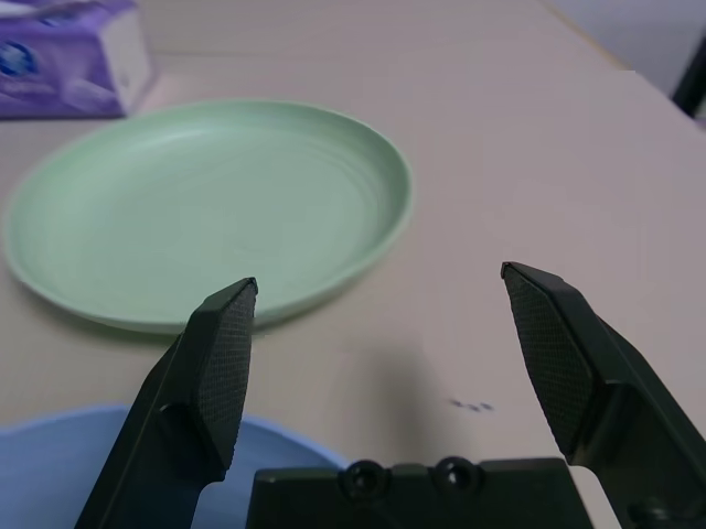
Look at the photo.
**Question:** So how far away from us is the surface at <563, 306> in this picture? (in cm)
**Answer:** Around 9.5 centimetres

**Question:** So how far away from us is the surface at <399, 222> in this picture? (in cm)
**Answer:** Around 21.2 centimetres

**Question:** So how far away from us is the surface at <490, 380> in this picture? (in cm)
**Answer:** Around 17.5 centimetres

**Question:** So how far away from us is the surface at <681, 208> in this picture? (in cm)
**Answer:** Around 28.5 centimetres

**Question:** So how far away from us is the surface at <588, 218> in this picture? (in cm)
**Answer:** Around 26.7 centimetres

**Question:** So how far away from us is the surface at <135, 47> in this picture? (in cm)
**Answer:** Around 34.1 centimetres

